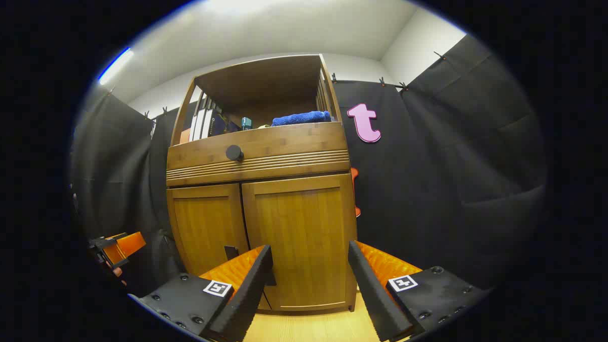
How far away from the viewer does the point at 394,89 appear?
105.9 cm

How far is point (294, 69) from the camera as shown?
0.609 meters

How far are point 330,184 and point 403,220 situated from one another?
876 millimetres

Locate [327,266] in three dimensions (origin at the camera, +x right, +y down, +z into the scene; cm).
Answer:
(6.5, 29.3, 36.1)

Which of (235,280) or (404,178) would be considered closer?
(235,280)

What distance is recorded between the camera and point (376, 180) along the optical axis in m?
0.973

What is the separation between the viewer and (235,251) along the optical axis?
1.188 feet

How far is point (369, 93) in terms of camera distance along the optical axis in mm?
1085

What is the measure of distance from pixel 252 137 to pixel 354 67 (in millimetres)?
1780

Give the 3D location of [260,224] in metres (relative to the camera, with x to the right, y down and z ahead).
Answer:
(-0.110, 0.154, 0.378)

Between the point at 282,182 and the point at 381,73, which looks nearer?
the point at 282,182

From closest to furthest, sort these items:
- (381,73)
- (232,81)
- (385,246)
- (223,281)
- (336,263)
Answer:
(223,281) < (336,263) < (232,81) < (385,246) < (381,73)

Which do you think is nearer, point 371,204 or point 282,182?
point 282,182

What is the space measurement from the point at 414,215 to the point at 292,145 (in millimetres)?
983

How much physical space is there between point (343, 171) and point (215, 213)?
367 mm

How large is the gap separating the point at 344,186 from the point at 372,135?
2.539 ft

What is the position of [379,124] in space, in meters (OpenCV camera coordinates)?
(0.543, -0.387, 1.033)

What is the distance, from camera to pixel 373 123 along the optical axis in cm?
103.7

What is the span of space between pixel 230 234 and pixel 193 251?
0.620 feet

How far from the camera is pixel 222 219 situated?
37.9 centimetres

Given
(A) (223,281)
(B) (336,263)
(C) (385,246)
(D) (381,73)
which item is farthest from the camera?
(D) (381,73)

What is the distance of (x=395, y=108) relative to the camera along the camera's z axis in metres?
1.029

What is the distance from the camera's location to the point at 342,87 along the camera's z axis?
109.9 cm
